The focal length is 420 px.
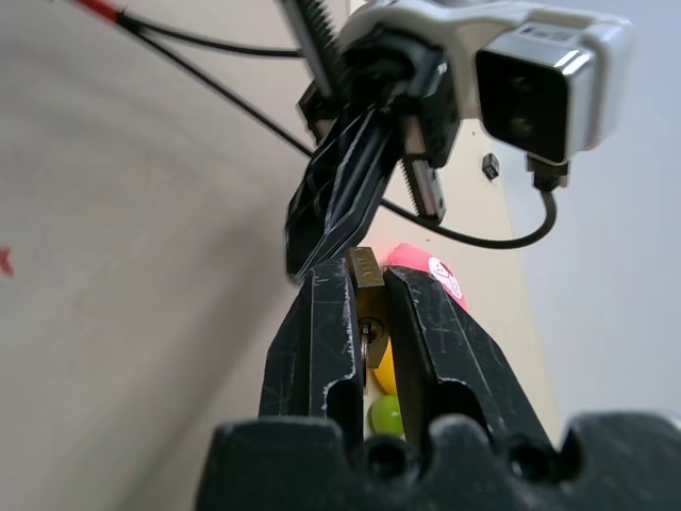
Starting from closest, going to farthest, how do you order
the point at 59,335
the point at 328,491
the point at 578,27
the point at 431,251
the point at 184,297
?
the point at 328,491, the point at 578,27, the point at 59,335, the point at 184,297, the point at 431,251

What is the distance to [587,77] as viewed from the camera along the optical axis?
0.407 feet

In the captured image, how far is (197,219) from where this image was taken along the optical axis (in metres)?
0.25

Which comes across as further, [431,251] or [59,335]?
[431,251]

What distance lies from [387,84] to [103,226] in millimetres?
157

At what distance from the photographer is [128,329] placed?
0.655ft

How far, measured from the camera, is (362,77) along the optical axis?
0.16 metres

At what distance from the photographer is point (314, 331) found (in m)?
0.07

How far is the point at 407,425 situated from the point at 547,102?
0.368 ft

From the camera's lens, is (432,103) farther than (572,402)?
No

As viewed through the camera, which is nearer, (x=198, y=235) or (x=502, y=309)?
(x=198, y=235)

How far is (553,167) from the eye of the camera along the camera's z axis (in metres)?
0.15

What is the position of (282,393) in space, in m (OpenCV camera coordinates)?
(-0.008, 0.021, 0.062)

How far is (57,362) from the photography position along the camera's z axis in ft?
0.57

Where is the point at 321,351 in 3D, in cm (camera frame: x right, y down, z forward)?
(-0.2, 1.5, 6.4)

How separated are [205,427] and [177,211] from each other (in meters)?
0.12

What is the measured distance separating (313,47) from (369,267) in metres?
0.09

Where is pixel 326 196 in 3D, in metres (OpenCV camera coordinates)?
(-0.004, -0.021, 0.151)

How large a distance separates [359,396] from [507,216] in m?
0.65

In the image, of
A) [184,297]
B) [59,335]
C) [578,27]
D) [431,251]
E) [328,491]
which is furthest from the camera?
[431,251]

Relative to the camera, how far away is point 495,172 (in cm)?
65.2

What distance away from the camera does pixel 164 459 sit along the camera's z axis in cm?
18.9
